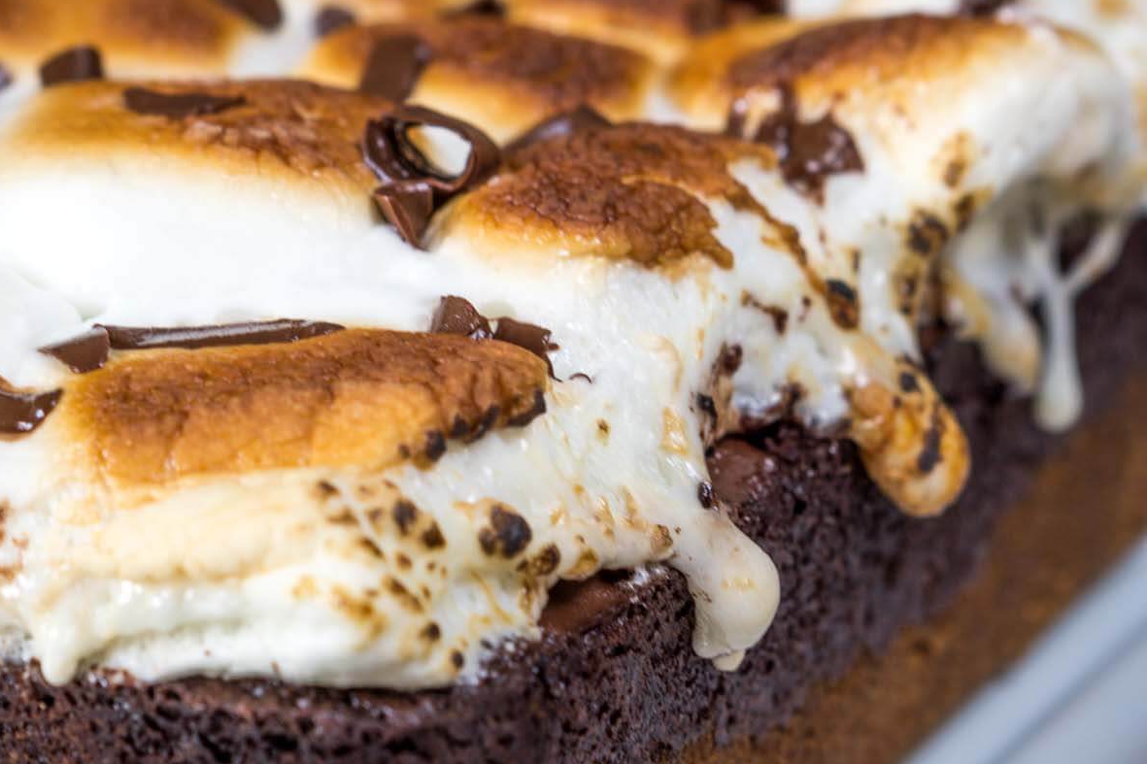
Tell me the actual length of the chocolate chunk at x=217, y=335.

2.4 centimetres

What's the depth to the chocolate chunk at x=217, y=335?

34.9 centimetres

